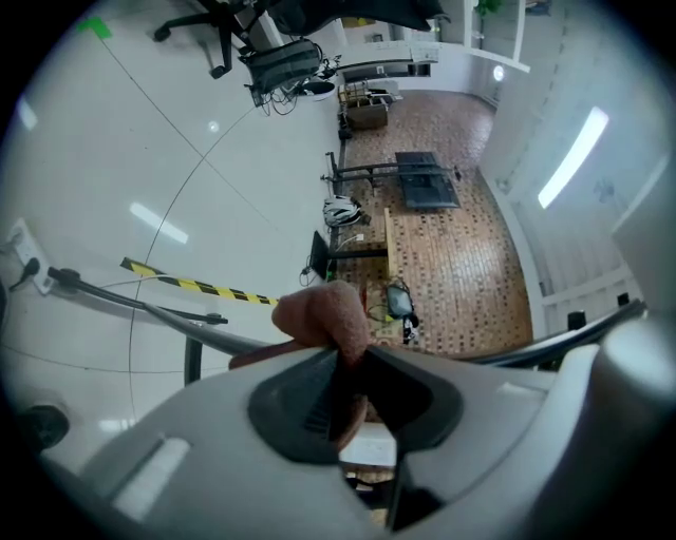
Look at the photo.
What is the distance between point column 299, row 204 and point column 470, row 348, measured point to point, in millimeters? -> 2121 millimeters.
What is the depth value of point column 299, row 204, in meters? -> 1.251 meters.
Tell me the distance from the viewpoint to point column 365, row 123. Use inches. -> 108.6 inches.
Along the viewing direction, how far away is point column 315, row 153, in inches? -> 61.9 inches.
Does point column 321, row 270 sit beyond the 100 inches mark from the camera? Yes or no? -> No.
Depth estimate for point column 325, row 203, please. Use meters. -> 1.851 meters.
